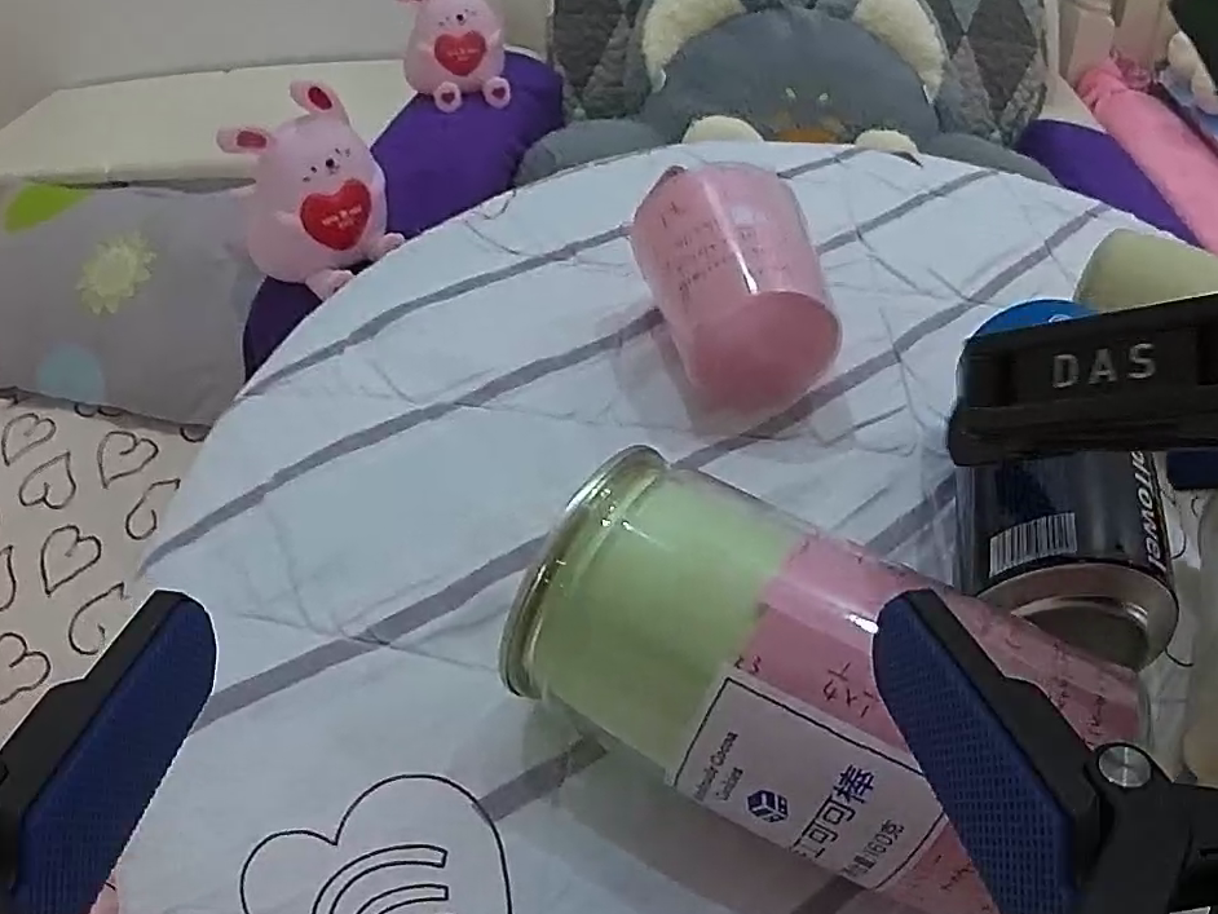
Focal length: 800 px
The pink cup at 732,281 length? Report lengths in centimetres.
9 cm end to end.
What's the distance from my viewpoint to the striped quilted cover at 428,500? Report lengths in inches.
About 9 in.
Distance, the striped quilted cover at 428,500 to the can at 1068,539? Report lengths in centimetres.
I'd say 18 cm.
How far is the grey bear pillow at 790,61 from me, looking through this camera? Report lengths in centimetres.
79 cm or so.
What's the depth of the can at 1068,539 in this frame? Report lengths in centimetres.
Close to 15 cm.
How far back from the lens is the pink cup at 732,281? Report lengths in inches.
About 10 in from the camera.
